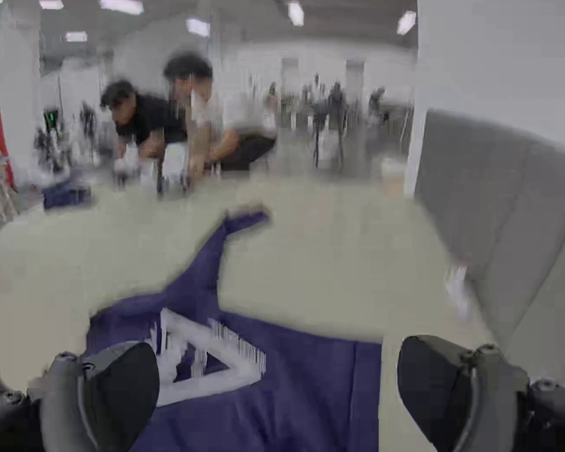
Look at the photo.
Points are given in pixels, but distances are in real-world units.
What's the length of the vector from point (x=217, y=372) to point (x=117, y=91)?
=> Best guess: 149.6 cm.
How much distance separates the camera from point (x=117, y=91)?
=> Depth: 106.2 cm.
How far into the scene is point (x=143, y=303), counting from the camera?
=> It's about 43.6 cm away.
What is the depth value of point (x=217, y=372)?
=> Approximately 34.1 cm.
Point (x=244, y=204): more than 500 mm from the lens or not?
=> yes
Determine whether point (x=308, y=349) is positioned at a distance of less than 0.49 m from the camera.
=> yes
